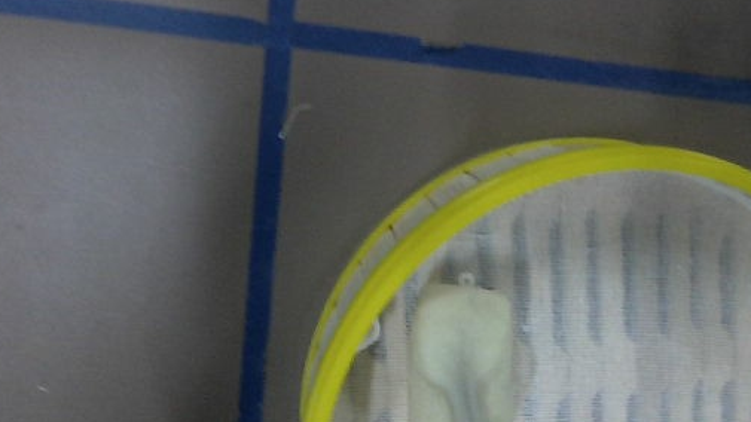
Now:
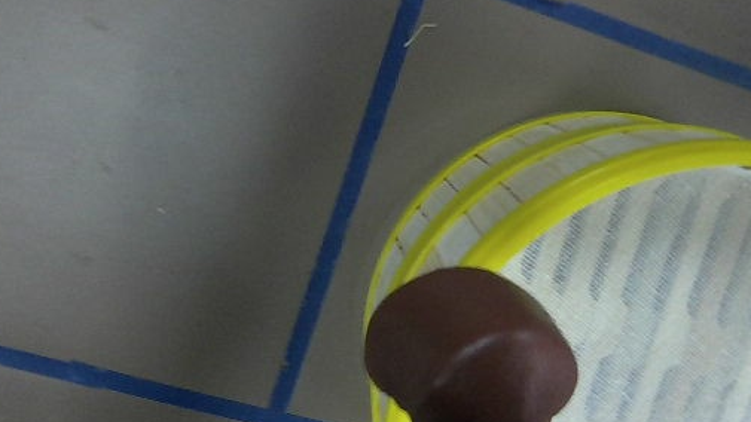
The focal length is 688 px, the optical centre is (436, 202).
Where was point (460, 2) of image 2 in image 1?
[333, 72]
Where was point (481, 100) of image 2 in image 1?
[384, 180]
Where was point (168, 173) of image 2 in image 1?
[34, 342]
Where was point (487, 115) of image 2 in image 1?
[396, 195]
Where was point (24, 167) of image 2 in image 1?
out of view
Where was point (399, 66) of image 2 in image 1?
[277, 161]
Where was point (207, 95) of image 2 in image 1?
[59, 244]
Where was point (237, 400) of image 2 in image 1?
out of view
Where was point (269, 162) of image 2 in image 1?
[150, 305]
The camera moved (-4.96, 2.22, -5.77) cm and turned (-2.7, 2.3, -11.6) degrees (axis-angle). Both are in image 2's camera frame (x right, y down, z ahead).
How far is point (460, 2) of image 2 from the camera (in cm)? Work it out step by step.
Match in image 1: (333, 72)
Lens distortion: small
With the camera's turn undone = (333, 72) rotated by (2.7, -2.3, 11.6) degrees = (336, 16)
Disparity in x = 336 − 460 = -124 px
Pixels from centre = 336 − 436 = -100 px
Depth = (focal length × move right − pixels from centre × move ahead) ÷ disparity = (688 × (-4.96) − (-100) × (-5.77)) ÷ (-124) = (-3412.48 − 577) ÷ (-124) = -3989.48 ÷ (-124) = 32.2 cm
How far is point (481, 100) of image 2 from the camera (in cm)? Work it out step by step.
Match in image 1: (384, 180)
Lens distortion: small
With the camera's turn undone = (384, 180) rotated by (2.7, -2.3, 11.6) degrees = (365, 135)
Disparity in x = 365 − 481 = -116 px
Pixels from centre = 365 − 436 = -71 px
Depth = (focal length × move right − pixels from centre × move ahead) ÷ disparity = (688 × (-4.96) − (-71) × (-5.77)) ÷ (-116) = (-3412.48 − 409.67) ÷ (-116) = -3822.15 ÷ (-116) = 32.9 cm
